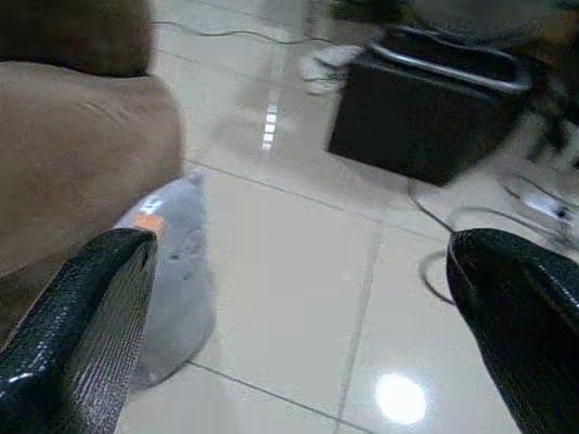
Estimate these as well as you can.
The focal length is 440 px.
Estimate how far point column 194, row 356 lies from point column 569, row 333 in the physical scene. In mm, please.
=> They're about 845 millimetres apart.
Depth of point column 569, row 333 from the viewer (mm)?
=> Close to 67 millimetres.
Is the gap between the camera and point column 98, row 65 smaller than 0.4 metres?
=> No.
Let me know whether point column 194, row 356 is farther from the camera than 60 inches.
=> No.
